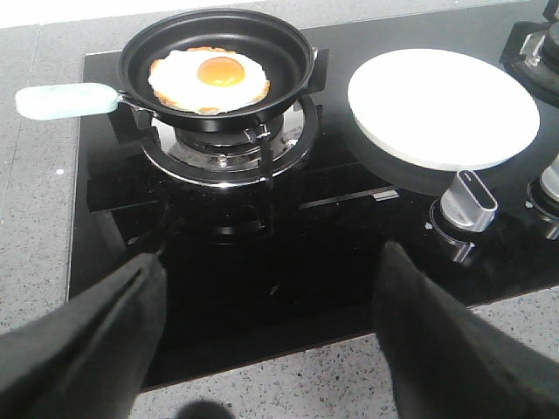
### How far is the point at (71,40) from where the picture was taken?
55.5 centimeters

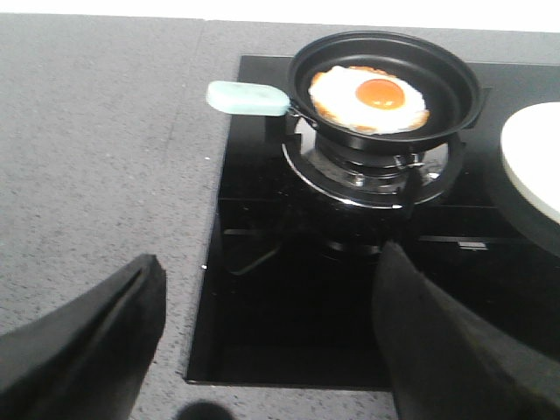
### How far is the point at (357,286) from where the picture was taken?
33.0 centimeters

